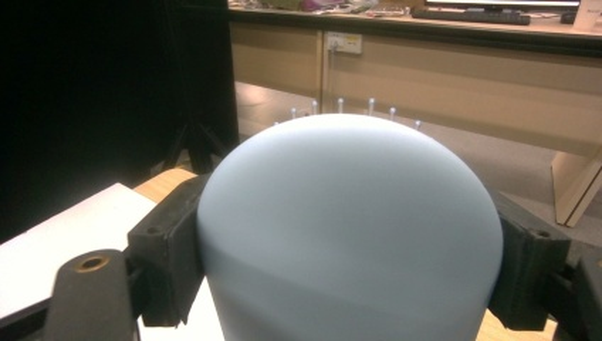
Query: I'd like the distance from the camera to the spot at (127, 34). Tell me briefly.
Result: Estimated at 1089 mm.
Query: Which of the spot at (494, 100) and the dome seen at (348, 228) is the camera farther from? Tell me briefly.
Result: the spot at (494, 100)
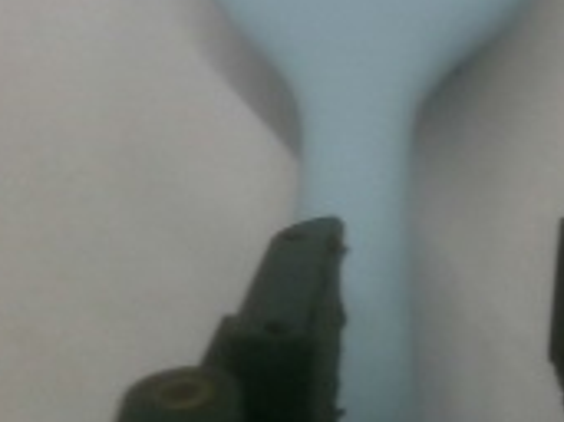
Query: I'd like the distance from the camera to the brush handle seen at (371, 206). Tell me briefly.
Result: Estimated at 117 mm.
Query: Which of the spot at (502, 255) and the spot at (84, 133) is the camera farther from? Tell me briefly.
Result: the spot at (84, 133)
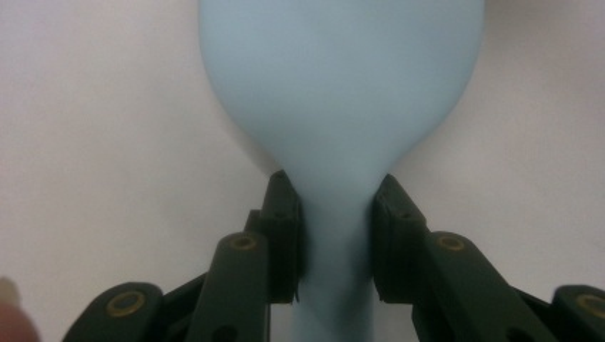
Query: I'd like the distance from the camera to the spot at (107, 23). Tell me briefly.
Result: Estimated at 114 mm.
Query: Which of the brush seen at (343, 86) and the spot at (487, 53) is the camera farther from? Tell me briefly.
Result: the spot at (487, 53)
